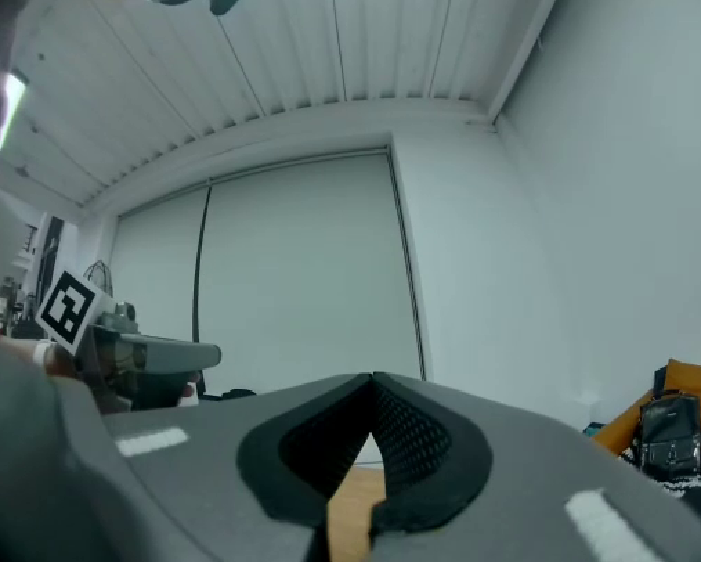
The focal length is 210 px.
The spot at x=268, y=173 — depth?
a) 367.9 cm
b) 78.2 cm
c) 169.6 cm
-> c
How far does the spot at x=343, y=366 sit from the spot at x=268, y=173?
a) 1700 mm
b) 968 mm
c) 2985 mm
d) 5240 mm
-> a
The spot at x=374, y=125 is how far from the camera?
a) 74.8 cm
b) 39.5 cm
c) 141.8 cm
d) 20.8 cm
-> c
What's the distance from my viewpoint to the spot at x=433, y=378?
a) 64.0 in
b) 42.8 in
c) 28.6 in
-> b
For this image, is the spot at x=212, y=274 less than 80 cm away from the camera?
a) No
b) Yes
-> a
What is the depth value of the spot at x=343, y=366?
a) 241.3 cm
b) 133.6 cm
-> b
